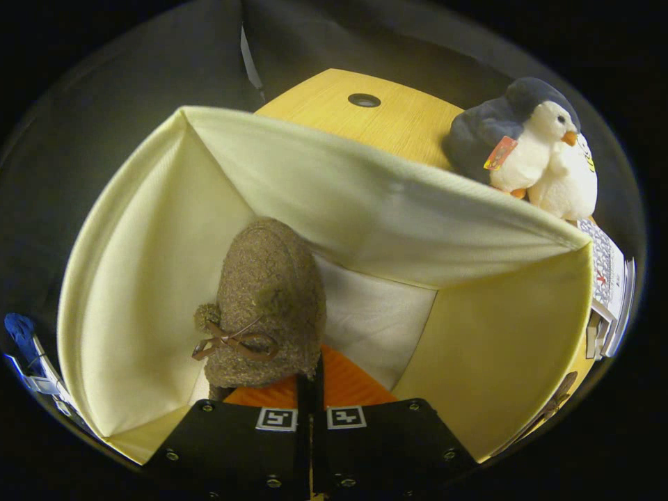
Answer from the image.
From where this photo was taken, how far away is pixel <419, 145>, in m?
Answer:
0.284
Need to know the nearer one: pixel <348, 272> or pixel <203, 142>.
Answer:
pixel <203, 142>
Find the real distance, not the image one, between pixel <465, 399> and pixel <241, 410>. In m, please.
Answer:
0.120
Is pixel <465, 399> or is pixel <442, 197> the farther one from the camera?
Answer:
pixel <465, 399>
